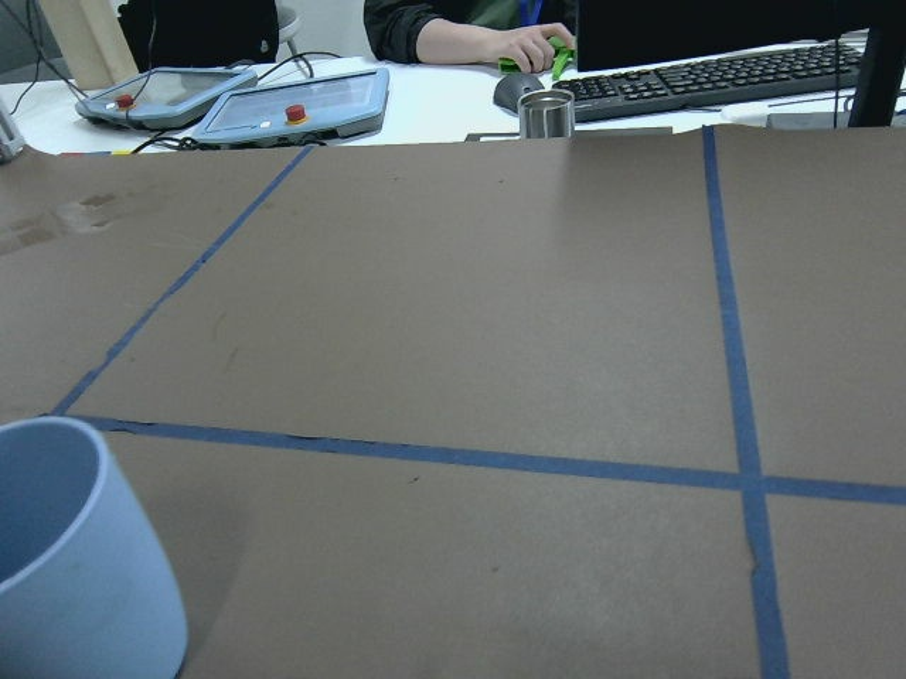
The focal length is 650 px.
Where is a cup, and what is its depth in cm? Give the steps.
Pixel: (545, 109)
Edges: (518, 113), (574, 113)
Size in the image = 574 - 518 = 56 px
Real size ≈ 5.6 cm
Depth = focal length * real size / size in the image = 650 * 5.6 / 56 = 65.0 cm
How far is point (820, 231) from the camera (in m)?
0.457
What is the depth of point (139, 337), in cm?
46.4
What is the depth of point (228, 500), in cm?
33.6
